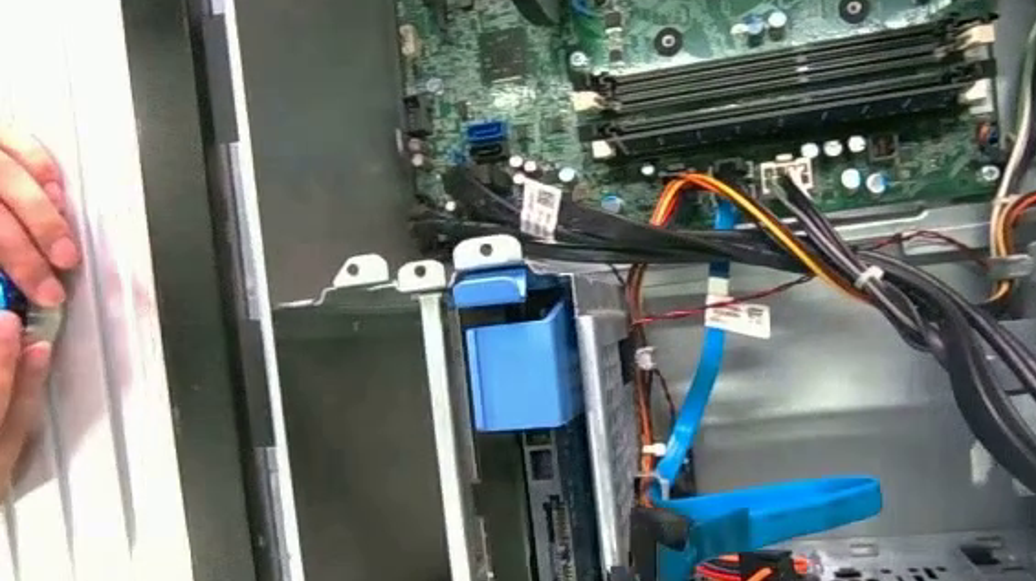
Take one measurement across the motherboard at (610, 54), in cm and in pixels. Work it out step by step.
Real span: about 24.3 cm
Endpoints: (402, 54), (991, 54)
Apparent span = 991 - 402 = 589 px
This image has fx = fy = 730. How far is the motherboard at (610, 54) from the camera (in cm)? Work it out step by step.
Depth = focal length * real span / apparent span = 730 * 24.3 / 589 = 30.1 cm
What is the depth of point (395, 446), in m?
0.29
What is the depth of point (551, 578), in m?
0.18
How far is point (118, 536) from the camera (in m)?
0.40
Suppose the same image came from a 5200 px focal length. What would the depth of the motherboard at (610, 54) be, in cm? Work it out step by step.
Depth = focal length * real span / apparent span = 5200 * 24.3 / 589 = 214.5 cm
